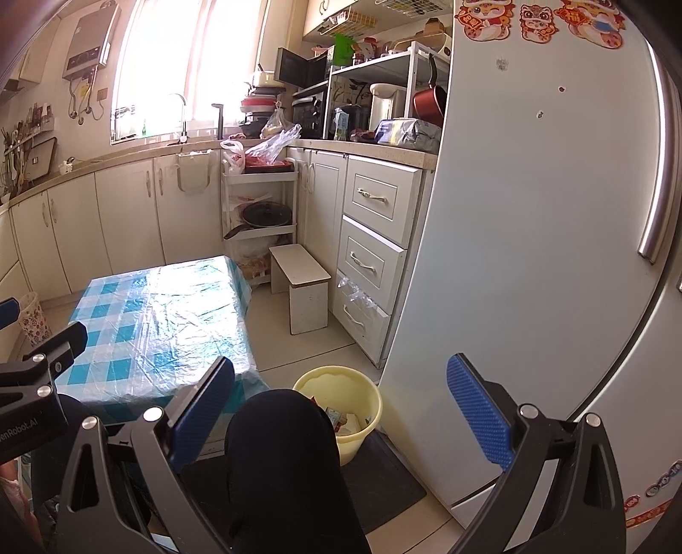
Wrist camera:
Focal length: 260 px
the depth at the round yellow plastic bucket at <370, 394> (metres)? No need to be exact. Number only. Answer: 0.63
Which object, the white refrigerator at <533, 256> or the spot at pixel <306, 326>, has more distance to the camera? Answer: spot at pixel <306, 326>
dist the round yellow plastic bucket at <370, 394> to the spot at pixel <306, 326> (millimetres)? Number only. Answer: 560
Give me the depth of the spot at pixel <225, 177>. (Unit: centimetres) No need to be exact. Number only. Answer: 103
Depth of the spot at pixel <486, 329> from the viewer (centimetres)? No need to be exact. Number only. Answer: 36
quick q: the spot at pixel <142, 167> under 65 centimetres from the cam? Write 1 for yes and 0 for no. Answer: 0
